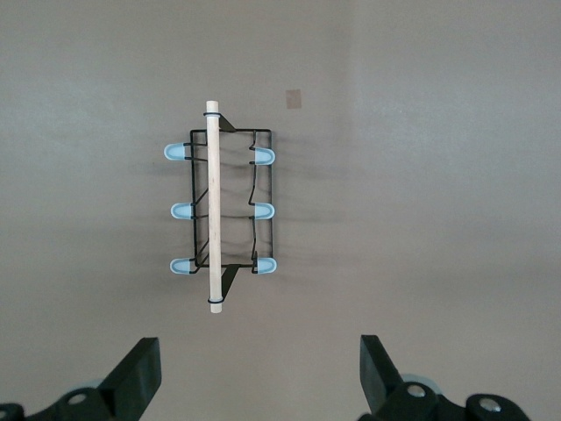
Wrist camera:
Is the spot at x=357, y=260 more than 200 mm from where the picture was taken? yes
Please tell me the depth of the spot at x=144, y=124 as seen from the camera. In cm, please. 54.8 cm
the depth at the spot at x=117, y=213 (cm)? 56.7 cm
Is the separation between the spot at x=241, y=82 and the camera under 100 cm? yes
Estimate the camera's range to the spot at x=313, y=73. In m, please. 0.541 m
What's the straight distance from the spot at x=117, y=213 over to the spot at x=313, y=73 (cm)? 39.6 cm
